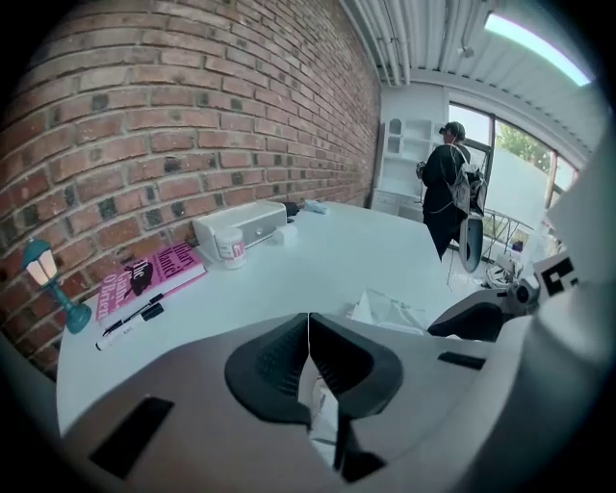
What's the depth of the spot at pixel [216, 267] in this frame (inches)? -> 11.1 in
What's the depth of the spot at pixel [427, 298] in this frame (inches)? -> 9.0 in
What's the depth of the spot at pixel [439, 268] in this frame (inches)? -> 12.4 in
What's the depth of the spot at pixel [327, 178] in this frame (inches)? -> 35.8 in
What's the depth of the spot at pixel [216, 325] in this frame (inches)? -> 6.7 in
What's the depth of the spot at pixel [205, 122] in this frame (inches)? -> 10.5 in
